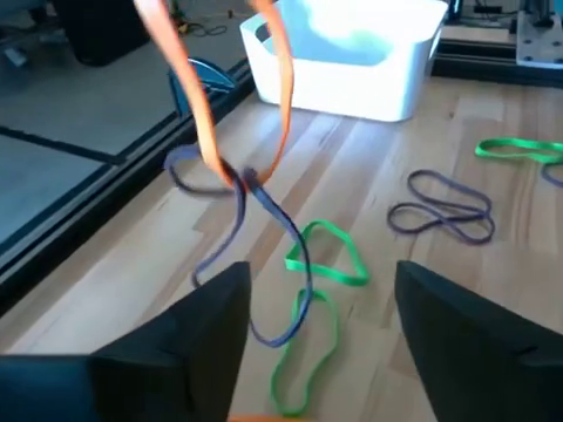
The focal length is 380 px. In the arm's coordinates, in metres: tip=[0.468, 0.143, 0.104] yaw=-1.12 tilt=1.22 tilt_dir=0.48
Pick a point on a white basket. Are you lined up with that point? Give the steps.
White basket: pixel (365, 41)
Going straight down, the gripper lands: below the picture
Gap right in the picture ≈ 0.074 m
Gap up in the picture ≈ 0.423 m
Picture right, in the arm's axes = (cos(yaw), sin(yaw)) = (cos(-1.12), sin(-1.12)) = (0.436, -0.900)
Picture up, in the arm's axes = (-sin(yaw), cos(yaw)) = (0.900, 0.436)
Move = gap right · picture right + gap up · picture up = 0.074 · (0.436, -0.900) + 0.423 · (0.900, 0.436) = (0.413, 0.118) m
Goal = tip + move = (0.468, 0.143) + (0.413, 0.118) = (0.881, 0.261) m
Length of the move = √(0.413² + 0.118²) = 0.430 m
Lined up (within 0.02 m)? 0.430 ≥ 0.02, so no
